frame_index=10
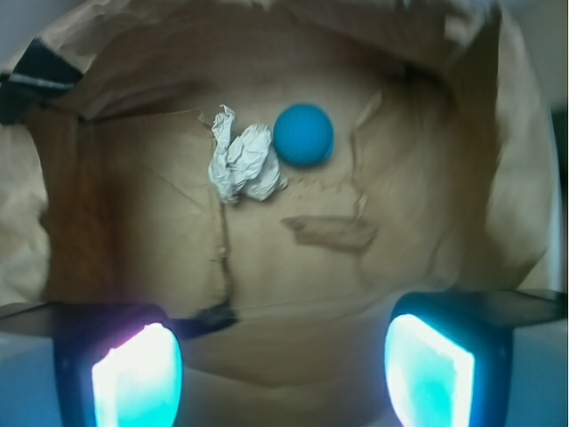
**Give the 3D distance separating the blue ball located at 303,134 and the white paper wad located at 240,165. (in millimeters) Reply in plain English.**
The vector from the blue ball located at 303,134 to the white paper wad located at 240,165 has a length of 44mm.

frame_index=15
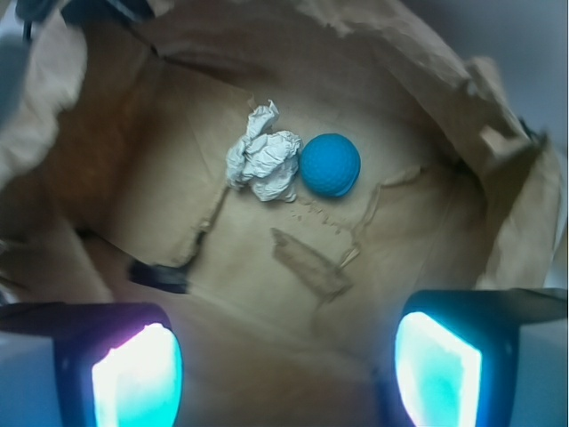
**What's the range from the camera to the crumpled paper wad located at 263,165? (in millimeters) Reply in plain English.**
The depth at the crumpled paper wad located at 263,165 is 176mm.

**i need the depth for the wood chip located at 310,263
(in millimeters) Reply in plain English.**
The distance between the lens and the wood chip located at 310,263 is 202mm.

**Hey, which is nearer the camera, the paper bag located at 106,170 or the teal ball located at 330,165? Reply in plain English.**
The paper bag located at 106,170 and the teal ball located at 330,165 differ in depth, and the closer of them is the teal ball.

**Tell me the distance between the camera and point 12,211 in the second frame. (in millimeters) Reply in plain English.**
The distance from the camera to point 12,211 in the second frame comes out to 128mm.

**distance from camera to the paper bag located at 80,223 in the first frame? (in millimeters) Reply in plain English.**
From the lens, the paper bag located at 80,223 in the first frame is about 204mm away.

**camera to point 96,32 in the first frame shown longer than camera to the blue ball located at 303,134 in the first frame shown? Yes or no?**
No

